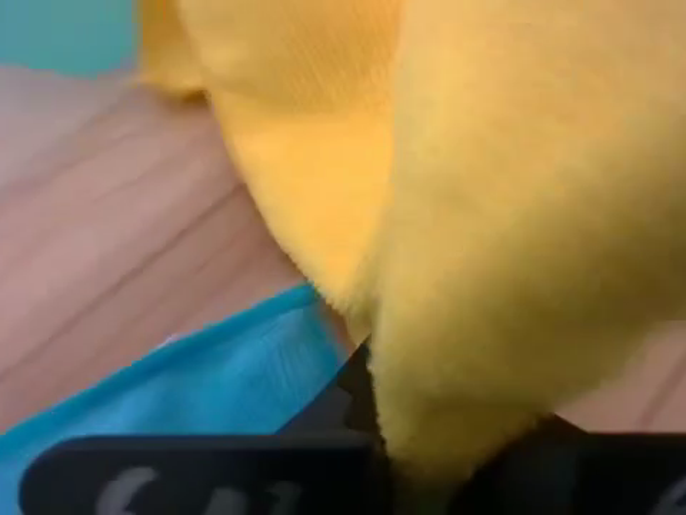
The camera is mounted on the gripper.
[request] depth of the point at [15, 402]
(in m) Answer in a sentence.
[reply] In this image, the depth of the point at [15, 402] is roughly 0.114m.
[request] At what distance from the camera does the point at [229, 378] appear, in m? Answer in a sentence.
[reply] As far as I can tell, the point at [229, 378] is 0.114m from the camera.
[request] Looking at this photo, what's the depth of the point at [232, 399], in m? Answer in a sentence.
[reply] From the viewpoint of this photo, the point at [232, 399] is 0.112m away.
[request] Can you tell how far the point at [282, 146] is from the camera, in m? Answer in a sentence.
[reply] The point at [282, 146] sits 0.132m from the camera.
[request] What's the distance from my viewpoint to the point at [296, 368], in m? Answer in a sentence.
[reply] From the viewpoint of this photo, the point at [296, 368] is 0.116m away.
